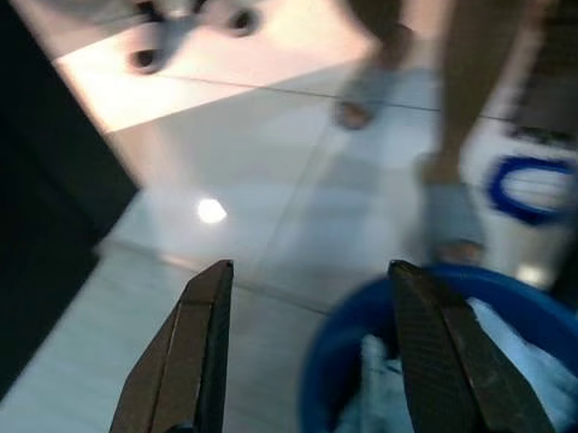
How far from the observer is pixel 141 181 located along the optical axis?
3.455 feet

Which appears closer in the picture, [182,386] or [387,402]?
[182,386]

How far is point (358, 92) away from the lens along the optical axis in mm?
1050

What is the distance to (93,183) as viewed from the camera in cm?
90.9

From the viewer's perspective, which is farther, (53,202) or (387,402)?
(53,202)

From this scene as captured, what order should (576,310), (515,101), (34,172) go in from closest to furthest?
1. (576,310)
2. (34,172)
3. (515,101)

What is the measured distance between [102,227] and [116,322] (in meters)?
0.201

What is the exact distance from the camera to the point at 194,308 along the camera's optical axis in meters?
0.086

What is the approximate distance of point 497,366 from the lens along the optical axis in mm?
77

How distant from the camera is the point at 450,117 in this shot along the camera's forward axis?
0.758 meters

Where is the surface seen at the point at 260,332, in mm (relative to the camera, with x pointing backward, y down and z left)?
(-812, 194, 47)

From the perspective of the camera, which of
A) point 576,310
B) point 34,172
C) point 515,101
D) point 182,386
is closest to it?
point 182,386

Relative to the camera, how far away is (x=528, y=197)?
2.794ft

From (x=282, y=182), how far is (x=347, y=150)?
0.481 ft

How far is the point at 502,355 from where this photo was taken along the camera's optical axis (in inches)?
3.13

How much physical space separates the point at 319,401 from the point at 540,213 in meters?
0.556

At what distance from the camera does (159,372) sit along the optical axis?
0.074 meters

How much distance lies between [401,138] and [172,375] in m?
0.958

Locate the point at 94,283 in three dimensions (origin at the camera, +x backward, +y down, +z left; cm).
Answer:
(-92.4, 12.9, 37.4)

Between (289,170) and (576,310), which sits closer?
(576,310)

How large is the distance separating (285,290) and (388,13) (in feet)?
1.759

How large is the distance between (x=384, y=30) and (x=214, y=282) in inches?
37.29

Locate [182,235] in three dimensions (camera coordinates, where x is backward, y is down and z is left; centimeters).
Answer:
(-95.0, 3.7, 20.9)
